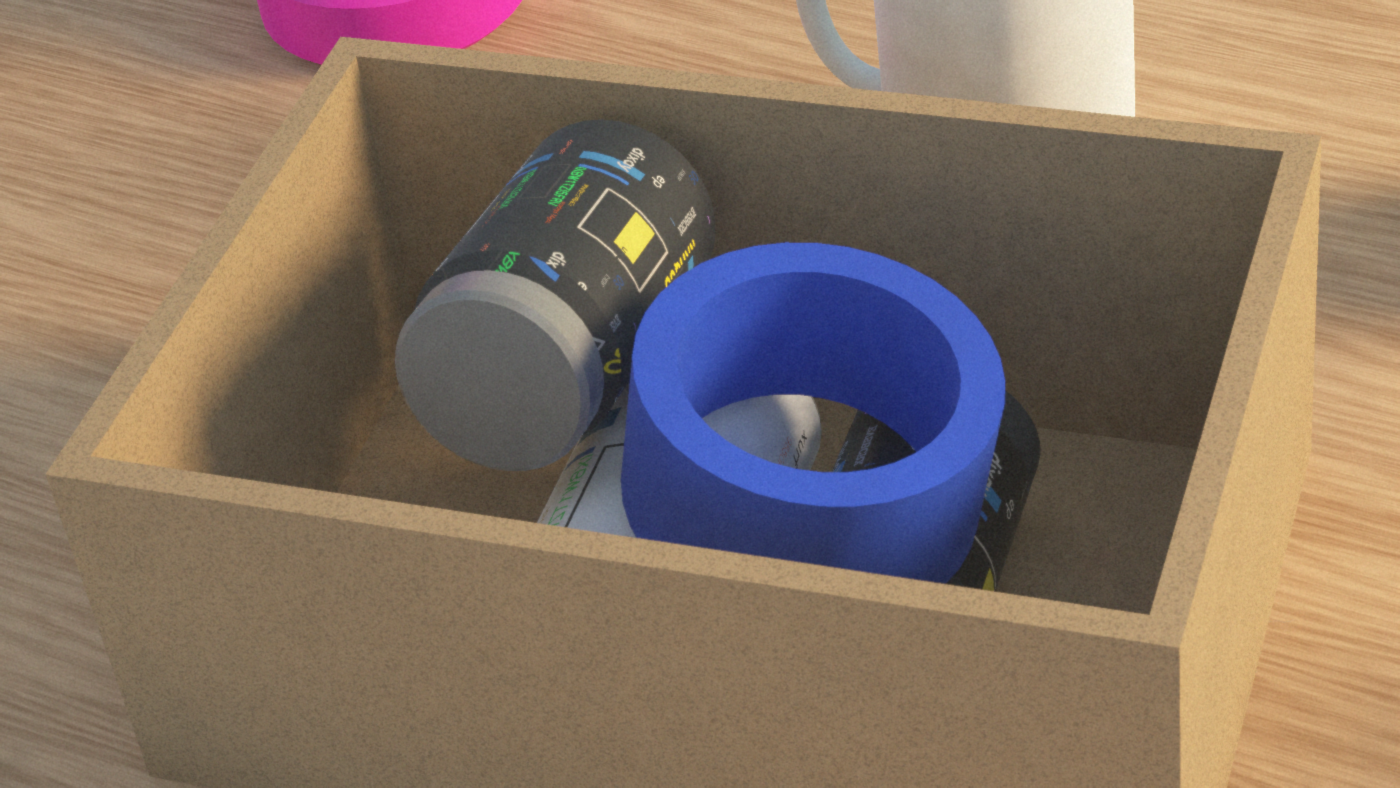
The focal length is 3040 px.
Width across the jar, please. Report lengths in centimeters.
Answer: 5.8
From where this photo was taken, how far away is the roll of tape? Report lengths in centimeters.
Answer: 85.7
